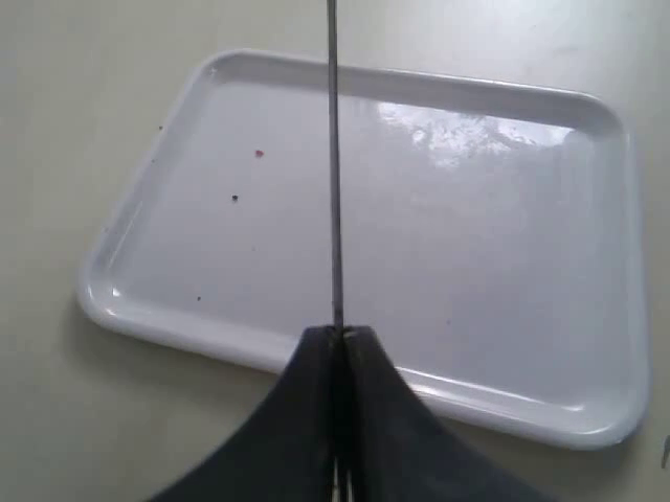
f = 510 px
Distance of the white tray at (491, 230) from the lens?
26.2 centimeters.
